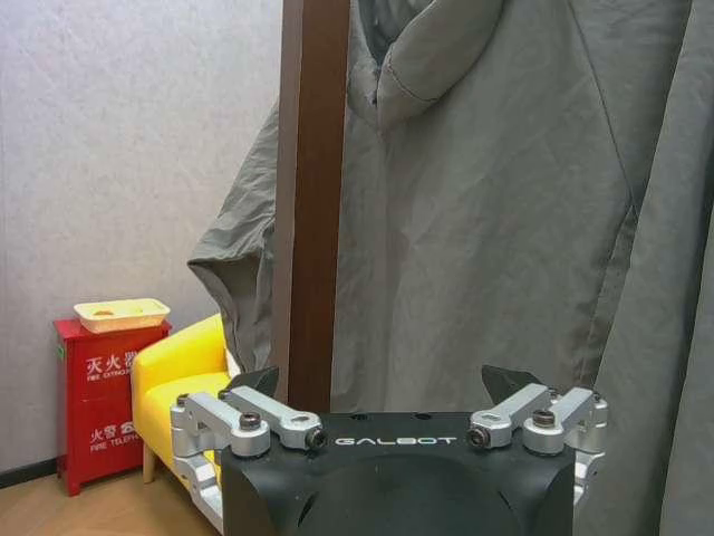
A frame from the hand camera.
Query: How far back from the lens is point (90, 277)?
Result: Around 1.68 meters.
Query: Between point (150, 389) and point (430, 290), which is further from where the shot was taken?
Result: Point (150, 389).
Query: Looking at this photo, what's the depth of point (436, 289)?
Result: Around 0.26 meters.
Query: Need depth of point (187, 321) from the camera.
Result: Around 1.95 meters.
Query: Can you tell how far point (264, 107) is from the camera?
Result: Around 2.07 meters.
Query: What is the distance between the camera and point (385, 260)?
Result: Around 0.33 meters.
